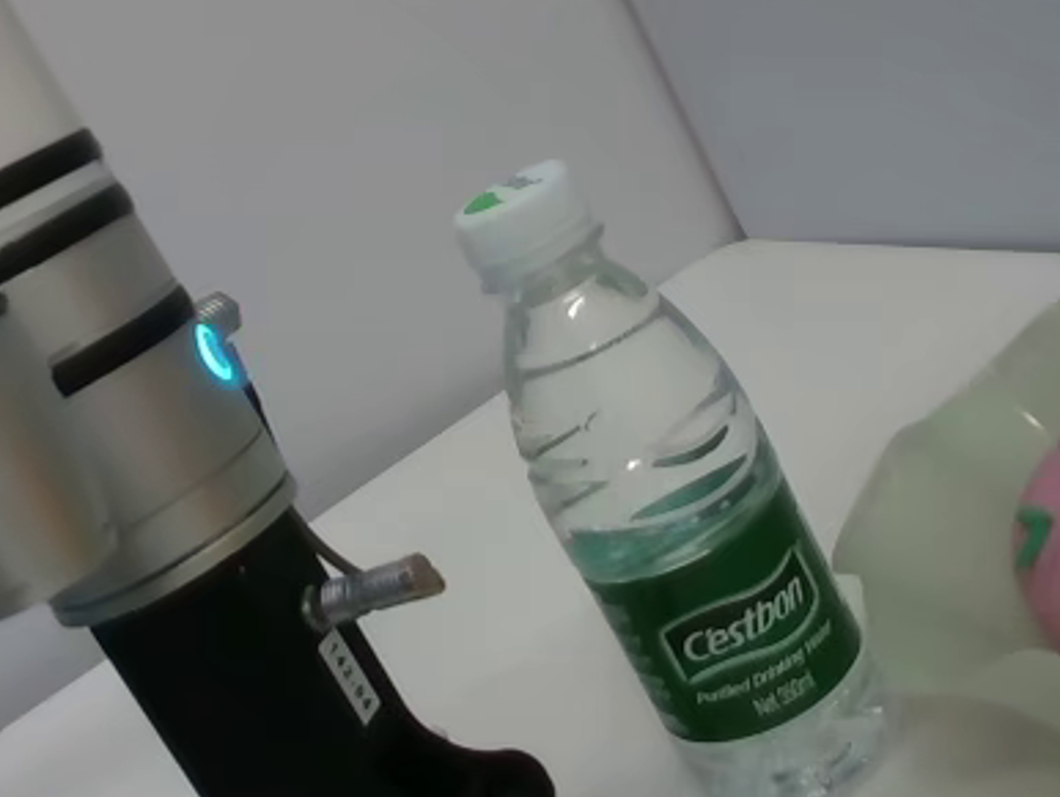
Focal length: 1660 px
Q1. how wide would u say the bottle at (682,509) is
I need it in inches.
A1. about 2.3 inches

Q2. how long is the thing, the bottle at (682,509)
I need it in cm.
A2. about 18.1 centimetres

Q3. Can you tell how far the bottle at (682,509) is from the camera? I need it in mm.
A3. about 405 millimetres

